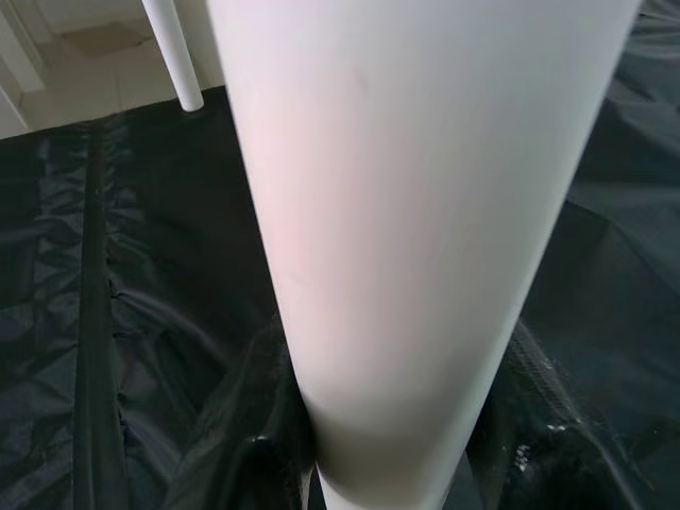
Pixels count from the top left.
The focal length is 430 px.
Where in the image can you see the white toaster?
No white toaster in view
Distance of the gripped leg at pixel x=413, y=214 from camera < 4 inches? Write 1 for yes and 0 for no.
1
